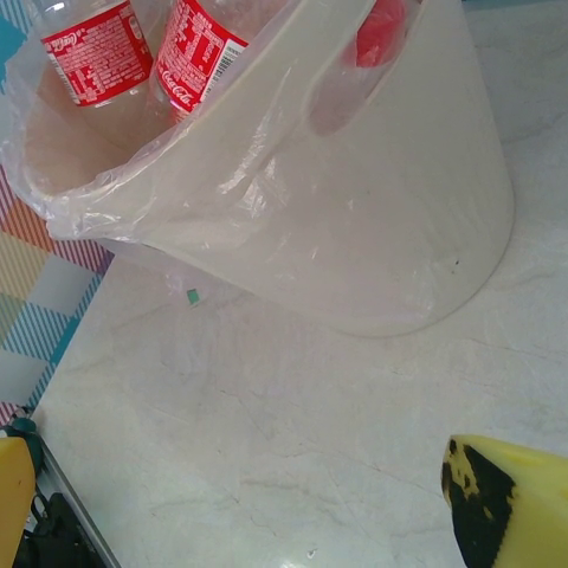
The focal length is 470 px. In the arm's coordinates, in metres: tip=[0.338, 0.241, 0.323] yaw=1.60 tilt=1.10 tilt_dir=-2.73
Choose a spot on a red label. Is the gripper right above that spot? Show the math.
Red label: pixel (101, 58)
Spot straight below the gripper: (516, 519)
Offset right in the picture ~ -0.112 m
Offset up in the picture ~ 0.249 m
Picture right, in the arm's axes = (cos(yaw), sin(yaw)) = (cos(1.60), sin(1.60)) = (-0.029, 1.000)
Picture up, in the arm's axes = (-sin(yaw), cos(yaw)) = (-1.000, -0.029)
Move = offset right * picture right + offset up * picture up = -0.112 * (-0.029, 1.000) + 0.249 * (-1.000, -0.029) = (-0.246, -0.119) m
New position = tip + move = (0.338, 0.241) + (-0.246, -0.119) = (0.092, 0.122) m
Length of the move = sqrt((-0.246)**2 + (-0.119)**2) = 0.273 m
Lined up (within 0.02 m)? 0.273 >= 0.02, so no
